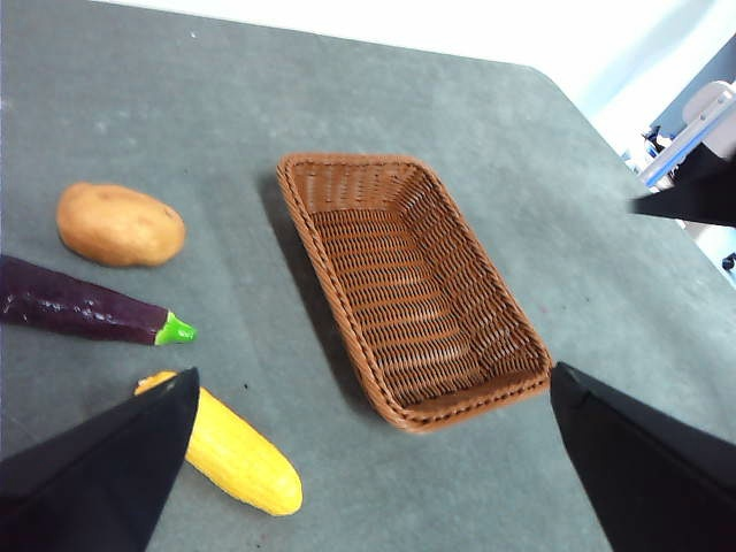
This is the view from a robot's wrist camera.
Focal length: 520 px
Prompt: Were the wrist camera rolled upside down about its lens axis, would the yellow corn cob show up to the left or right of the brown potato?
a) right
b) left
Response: b

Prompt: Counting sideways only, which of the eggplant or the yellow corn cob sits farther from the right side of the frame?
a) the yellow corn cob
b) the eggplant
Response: b

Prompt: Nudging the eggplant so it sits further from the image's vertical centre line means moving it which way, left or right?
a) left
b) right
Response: a

